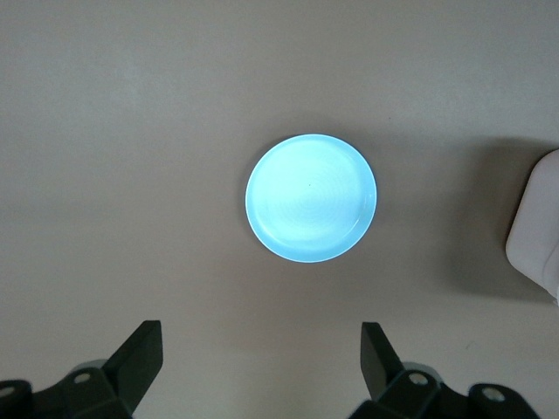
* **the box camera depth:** 0.459 m.
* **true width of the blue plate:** 0.187 m.
